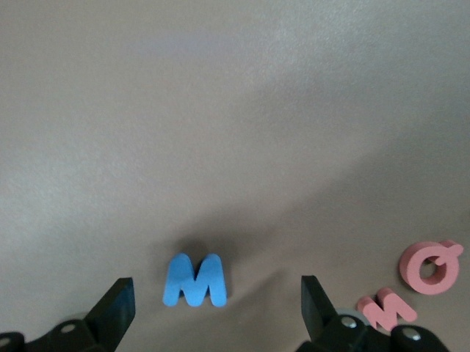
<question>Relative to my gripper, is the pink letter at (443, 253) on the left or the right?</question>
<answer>I'd say right.</answer>
